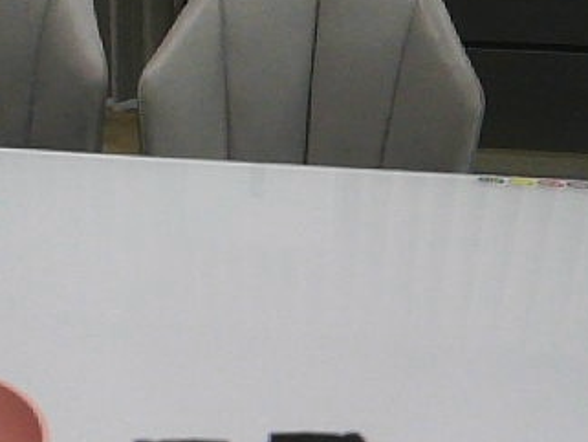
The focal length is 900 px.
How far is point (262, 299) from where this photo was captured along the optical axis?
0.611 m

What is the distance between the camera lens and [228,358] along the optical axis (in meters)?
0.532

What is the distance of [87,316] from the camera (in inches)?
22.43

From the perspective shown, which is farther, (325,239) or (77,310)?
(325,239)

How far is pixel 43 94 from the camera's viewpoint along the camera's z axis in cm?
126.3

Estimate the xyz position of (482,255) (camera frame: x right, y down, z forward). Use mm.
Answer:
(146, 27, 713)

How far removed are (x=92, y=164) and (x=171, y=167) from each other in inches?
3.09

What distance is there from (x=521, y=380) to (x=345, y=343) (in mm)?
104

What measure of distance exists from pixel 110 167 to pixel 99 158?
3.7 centimetres

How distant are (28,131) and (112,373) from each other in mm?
865

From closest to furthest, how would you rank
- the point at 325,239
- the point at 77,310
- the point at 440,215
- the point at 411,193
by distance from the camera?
the point at 77,310 → the point at 325,239 → the point at 440,215 → the point at 411,193

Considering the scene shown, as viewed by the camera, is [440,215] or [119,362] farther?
[440,215]

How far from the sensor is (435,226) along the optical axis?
770 millimetres

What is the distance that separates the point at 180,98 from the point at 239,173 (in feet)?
1.169

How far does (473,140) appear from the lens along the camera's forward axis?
1.160m

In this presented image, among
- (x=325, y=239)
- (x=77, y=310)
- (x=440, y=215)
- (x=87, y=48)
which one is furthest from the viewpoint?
(x=87, y=48)

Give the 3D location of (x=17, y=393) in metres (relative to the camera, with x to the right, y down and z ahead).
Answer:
(-0.115, 0.072, 0.367)

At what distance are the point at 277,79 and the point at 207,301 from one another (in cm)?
71.3

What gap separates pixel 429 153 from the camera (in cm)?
119.2

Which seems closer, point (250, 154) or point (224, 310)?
point (224, 310)

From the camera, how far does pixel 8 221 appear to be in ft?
2.369

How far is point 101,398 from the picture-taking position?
1.574ft

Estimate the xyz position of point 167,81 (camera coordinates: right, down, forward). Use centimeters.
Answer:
(-16.8, -18.4, 119.5)
